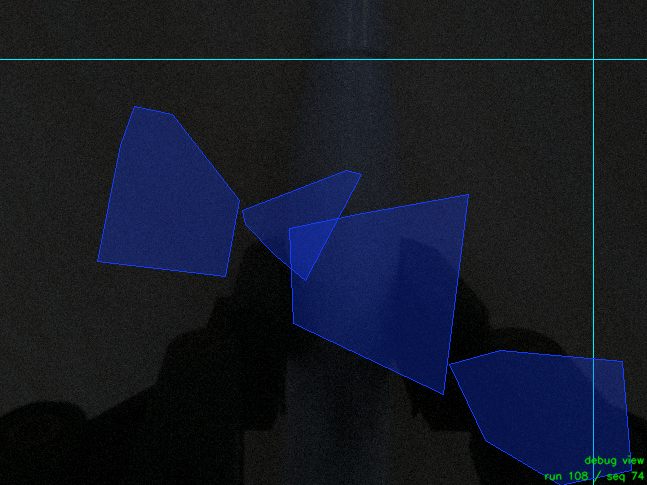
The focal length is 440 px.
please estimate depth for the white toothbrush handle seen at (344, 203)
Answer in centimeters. 8.1
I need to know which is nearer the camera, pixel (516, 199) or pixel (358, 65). pixel (358, 65)
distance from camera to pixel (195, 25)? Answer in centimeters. 10.2
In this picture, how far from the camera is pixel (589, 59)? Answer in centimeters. 10.9
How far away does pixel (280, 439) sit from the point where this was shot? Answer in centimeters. 11.0
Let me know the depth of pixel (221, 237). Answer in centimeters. 11.2
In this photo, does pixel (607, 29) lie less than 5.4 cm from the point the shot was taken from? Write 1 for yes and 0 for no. 0
